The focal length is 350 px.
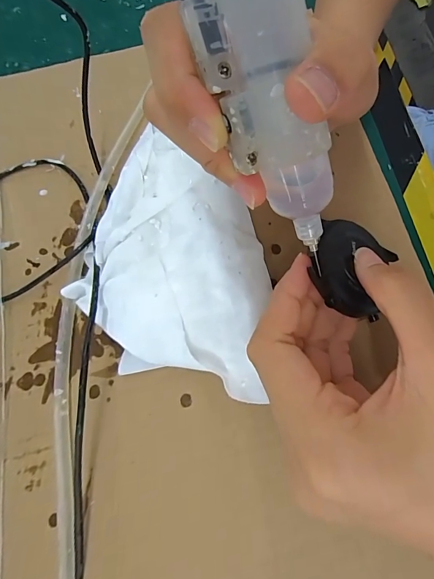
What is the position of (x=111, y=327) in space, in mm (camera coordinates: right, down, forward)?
(-47, 11, 193)

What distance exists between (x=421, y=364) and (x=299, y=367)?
41mm

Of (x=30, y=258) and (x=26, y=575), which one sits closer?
(x=26, y=575)

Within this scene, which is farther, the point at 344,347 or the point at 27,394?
the point at 27,394

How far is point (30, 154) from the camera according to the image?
23.2 cm

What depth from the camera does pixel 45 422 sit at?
21.1 cm

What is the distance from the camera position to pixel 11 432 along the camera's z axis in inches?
8.42

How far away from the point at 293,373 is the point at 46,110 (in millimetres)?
237

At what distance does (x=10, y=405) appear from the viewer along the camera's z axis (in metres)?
0.21

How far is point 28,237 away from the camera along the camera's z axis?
0.742ft

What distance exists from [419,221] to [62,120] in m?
0.24

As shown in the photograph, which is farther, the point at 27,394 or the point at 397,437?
the point at 27,394

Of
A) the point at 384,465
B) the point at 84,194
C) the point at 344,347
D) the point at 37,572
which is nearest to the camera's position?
the point at 384,465

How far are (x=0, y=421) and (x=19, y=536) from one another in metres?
0.05

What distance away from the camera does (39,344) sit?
0.22 metres

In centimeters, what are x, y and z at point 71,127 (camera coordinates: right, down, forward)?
(-9.5, -11.3, 23.0)

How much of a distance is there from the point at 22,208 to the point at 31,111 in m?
0.07

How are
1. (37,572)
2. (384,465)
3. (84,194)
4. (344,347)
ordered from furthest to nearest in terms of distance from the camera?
(84,194) > (37,572) > (344,347) > (384,465)

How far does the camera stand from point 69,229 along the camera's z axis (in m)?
0.22

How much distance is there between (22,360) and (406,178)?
23.5 cm

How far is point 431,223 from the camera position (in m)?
0.18

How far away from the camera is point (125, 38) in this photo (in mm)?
235

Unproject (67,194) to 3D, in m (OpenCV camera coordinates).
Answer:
(-0.089, -0.065, 0.224)
